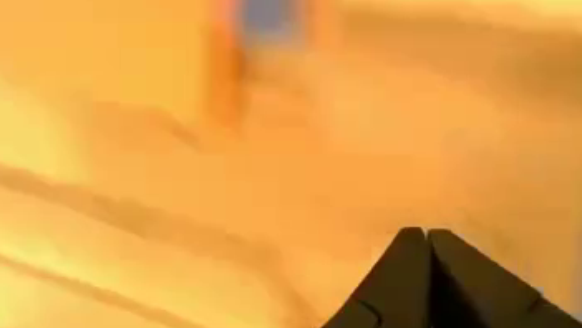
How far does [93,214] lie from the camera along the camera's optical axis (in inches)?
9.43

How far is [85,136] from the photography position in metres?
0.232

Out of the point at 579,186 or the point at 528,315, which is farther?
the point at 579,186

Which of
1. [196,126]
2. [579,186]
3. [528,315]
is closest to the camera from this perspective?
[528,315]

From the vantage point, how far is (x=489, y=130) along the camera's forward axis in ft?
0.503

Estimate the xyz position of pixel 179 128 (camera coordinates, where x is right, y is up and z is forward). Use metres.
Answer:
(-0.040, 0.013, 0.208)

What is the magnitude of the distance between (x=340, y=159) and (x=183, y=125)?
63 millimetres

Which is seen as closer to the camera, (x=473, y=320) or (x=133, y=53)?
(x=473, y=320)

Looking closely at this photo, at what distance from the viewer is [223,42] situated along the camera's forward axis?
0.191 meters

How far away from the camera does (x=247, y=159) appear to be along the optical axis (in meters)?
0.197

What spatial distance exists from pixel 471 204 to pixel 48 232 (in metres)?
0.187

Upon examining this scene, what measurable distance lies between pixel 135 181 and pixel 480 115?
0.450 ft

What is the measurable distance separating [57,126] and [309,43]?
0.121m

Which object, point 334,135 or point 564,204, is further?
point 334,135

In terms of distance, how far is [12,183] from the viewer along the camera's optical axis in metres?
0.260

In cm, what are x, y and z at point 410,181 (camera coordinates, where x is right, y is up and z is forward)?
(3.8, -0.6, 16.9)

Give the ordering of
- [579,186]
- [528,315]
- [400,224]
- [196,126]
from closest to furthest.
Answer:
[528,315], [579,186], [400,224], [196,126]

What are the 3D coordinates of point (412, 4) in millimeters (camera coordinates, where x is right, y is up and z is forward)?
(36, 48, 157)

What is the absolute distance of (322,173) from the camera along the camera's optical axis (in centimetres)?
18.4

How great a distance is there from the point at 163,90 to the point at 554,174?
0.458 ft

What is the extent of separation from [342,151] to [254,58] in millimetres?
44

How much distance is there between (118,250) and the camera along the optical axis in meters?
0.237

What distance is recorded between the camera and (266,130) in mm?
191
